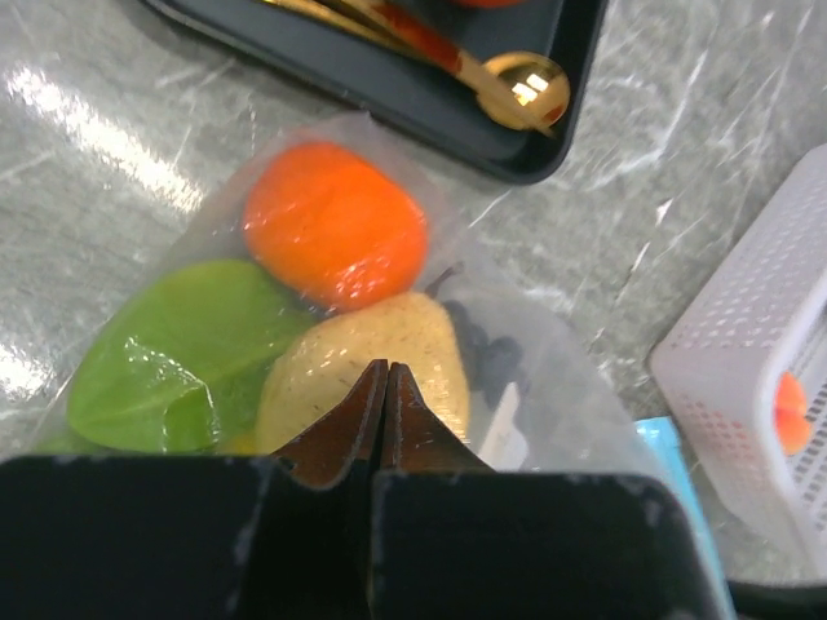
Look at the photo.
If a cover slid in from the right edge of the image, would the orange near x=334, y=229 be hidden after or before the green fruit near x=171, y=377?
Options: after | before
before
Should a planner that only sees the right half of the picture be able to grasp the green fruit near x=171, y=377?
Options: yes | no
no
